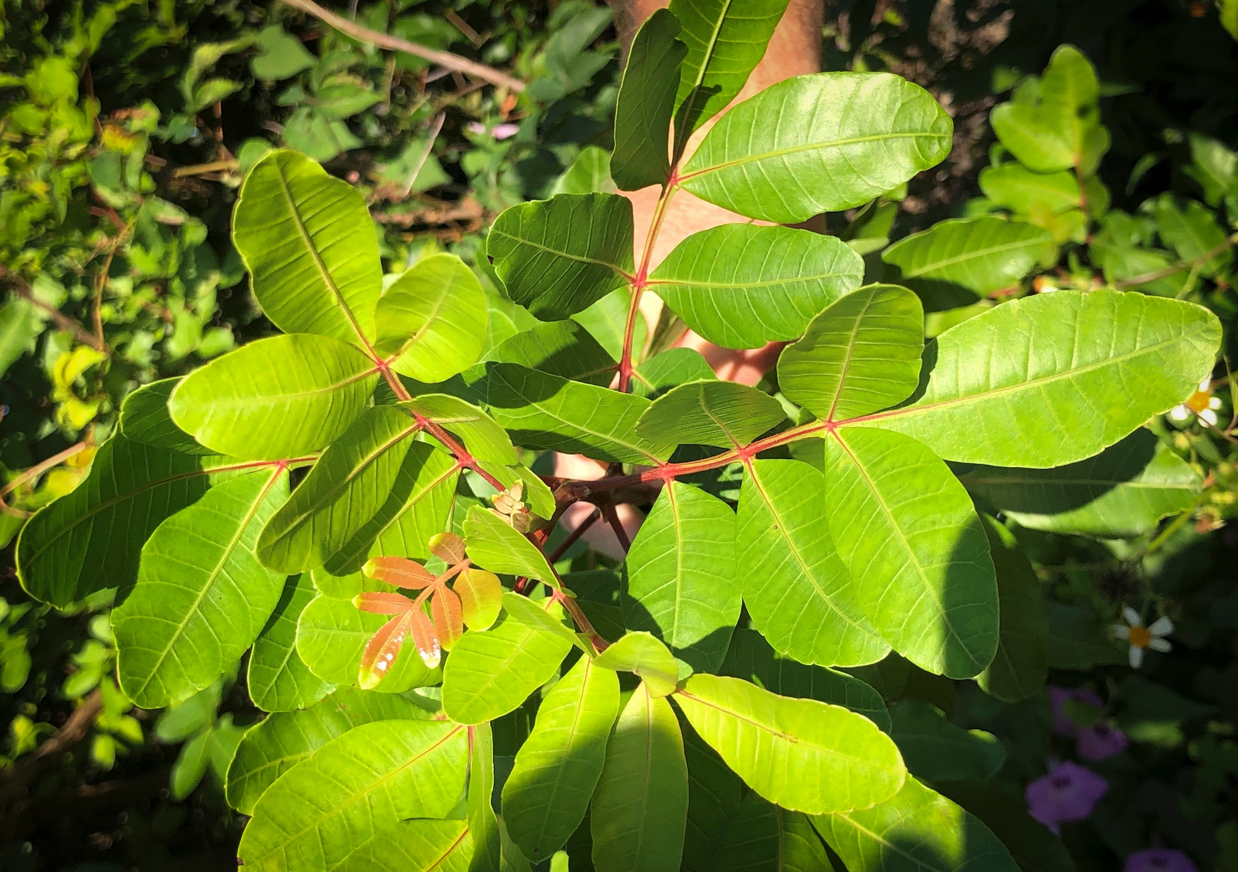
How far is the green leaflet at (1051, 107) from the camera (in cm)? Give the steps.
Edge pixels: (1005, 149), (1092, 65)
Physical span ≈ 4.6 cm
Apparent span = √((1092 - 1005)² + (149 - 65)²) = 121 px
Focal length ≈ 850 px
Distance = focal length · physical span / apparent span = 850 · 4.6 / 121 = 32.3 cm
